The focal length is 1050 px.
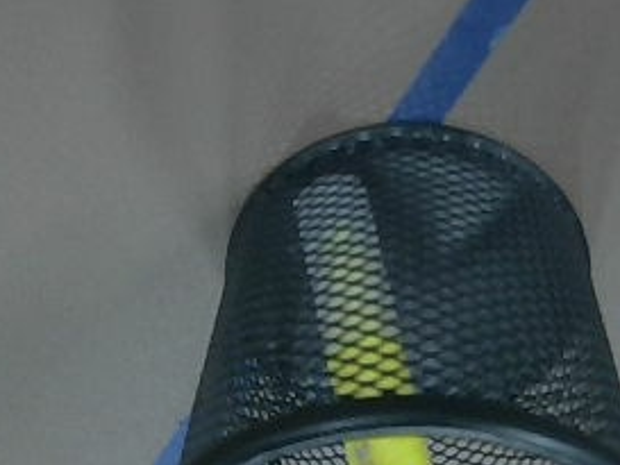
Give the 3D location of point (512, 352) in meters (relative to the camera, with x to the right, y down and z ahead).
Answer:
(0.031, 0.018, 0.158)

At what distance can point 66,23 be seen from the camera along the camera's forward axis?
0.213m

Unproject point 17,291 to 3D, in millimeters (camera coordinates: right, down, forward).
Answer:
(-67, 14, 248)

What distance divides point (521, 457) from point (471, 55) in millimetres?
86

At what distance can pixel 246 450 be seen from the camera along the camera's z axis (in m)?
0.141

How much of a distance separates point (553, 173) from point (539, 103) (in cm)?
1.6

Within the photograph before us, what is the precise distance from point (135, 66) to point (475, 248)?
0.266 feet

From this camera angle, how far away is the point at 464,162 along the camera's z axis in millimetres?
209

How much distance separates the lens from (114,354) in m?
0.255

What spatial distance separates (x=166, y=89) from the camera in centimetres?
21.8

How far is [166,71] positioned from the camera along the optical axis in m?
0.216

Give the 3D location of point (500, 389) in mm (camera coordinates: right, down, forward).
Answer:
(27, 22, 149)

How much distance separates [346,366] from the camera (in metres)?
0.156

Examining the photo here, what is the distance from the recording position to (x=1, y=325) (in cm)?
25.3

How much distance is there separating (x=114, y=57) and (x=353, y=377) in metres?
0.095

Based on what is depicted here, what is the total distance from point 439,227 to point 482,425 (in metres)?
0.056

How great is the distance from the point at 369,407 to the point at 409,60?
9.3 cm

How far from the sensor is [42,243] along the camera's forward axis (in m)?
0.240
